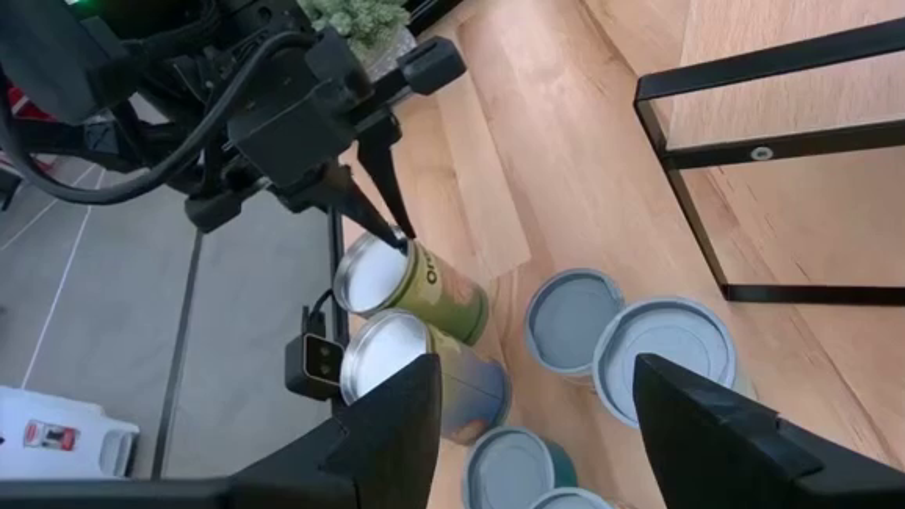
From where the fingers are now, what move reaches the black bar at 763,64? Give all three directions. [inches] right: 2.8, up: 2.5 and forward: 2.8
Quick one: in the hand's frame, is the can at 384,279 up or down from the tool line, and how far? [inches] down: 2.3
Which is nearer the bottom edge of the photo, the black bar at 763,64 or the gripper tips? the gripper tips
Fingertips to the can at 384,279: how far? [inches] 9.5
